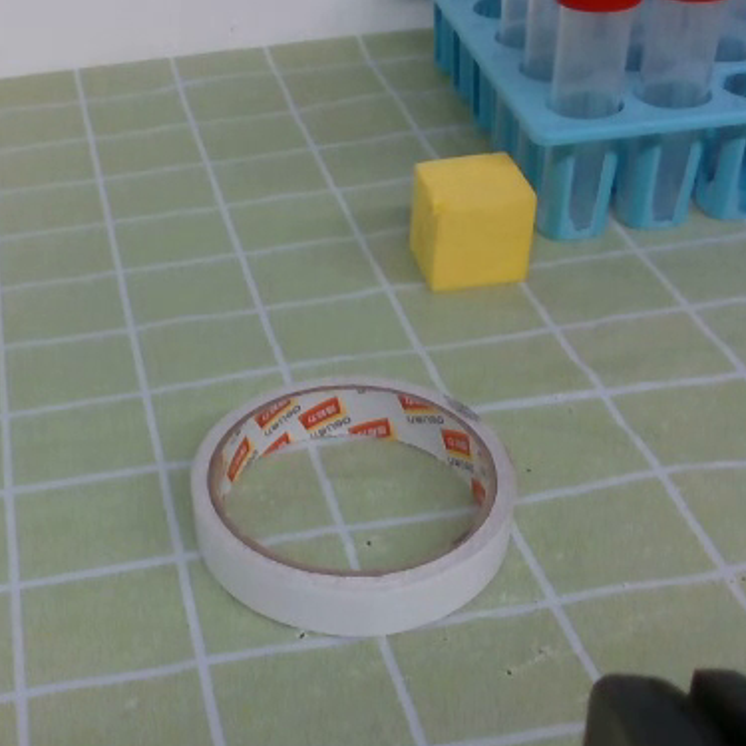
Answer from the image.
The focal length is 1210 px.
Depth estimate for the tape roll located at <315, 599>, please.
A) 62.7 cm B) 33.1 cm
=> B) 33.1 cm
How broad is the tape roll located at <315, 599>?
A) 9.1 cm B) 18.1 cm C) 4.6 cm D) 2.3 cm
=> A) 9.1 cm
